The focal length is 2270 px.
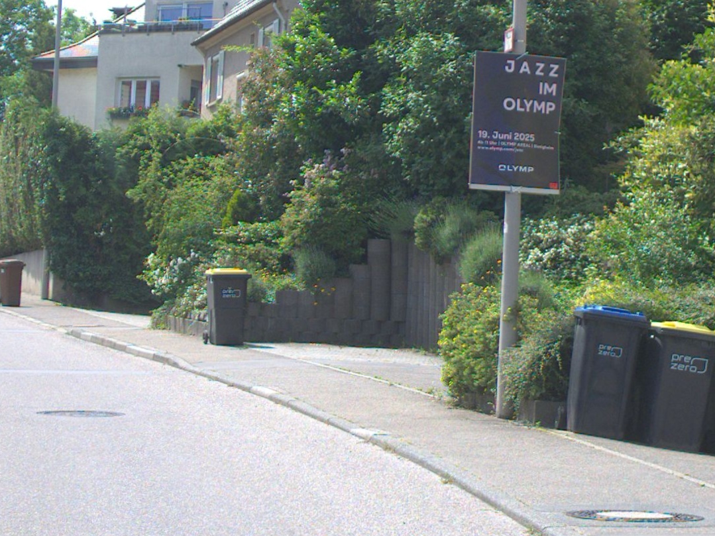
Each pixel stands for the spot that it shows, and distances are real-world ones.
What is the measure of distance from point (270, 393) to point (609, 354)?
6.30 metres

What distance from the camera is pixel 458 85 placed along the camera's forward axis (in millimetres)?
32280

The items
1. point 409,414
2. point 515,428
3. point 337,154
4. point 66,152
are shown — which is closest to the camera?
point 515,428

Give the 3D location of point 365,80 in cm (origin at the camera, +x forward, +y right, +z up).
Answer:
(3461, 12, 284)

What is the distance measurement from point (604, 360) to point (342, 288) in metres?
15.1

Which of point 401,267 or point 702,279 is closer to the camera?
point 702,279

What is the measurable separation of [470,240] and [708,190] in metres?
10.5

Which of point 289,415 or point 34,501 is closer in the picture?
point 34,501

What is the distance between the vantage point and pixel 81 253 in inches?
1928

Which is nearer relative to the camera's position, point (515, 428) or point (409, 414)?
point (515, 428)

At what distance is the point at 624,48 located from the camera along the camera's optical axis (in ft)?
108

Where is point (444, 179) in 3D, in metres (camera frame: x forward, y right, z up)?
(33.05, 1.28, 1.27)

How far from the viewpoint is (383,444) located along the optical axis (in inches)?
731

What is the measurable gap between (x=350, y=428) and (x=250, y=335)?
474 inches

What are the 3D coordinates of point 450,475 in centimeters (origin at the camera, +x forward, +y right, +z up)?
(1600, 65, -145)

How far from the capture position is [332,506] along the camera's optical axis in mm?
14212

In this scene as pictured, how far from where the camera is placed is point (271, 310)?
33.4 m

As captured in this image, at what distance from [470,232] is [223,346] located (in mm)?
3927

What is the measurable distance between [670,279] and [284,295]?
13187 millimetres

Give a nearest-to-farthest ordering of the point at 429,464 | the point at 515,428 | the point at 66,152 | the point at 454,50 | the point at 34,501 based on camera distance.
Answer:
the point at 34,501 < the point at 429,464 < the point at 515,428 < the point at 454,50 < the point at 66,152

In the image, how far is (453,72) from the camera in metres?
32.4

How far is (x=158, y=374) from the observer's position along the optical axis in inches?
1090

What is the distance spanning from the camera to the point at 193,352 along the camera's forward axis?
30784 millimetres
